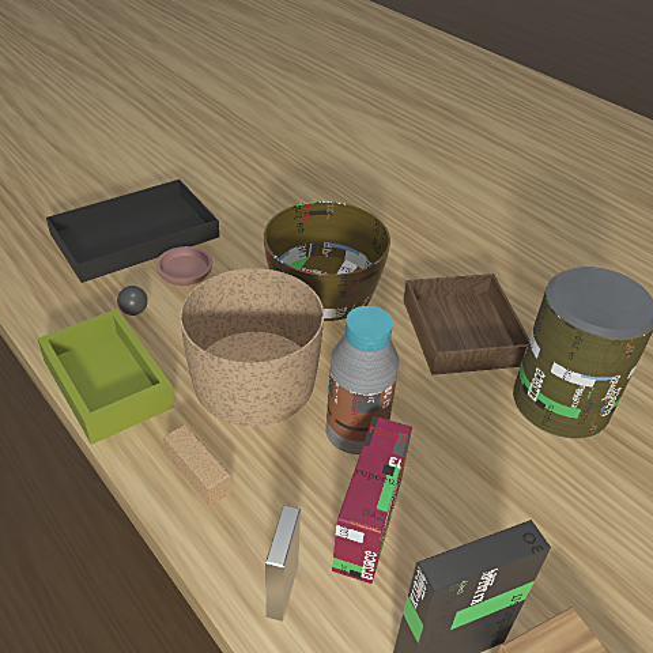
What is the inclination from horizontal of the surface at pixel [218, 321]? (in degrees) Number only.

86

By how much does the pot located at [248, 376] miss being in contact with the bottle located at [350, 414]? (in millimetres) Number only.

18

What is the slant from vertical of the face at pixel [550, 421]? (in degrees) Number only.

0

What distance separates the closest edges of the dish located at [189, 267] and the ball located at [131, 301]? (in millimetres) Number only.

31

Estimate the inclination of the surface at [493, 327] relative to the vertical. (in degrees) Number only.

90

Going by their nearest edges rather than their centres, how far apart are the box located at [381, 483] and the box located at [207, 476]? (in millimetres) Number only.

81

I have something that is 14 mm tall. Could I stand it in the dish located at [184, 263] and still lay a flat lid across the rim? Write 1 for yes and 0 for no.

0

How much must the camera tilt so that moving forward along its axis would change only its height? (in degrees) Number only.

48

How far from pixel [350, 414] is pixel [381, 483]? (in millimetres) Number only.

72

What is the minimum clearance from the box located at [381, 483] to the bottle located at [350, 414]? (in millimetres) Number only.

14

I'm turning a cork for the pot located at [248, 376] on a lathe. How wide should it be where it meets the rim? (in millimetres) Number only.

102

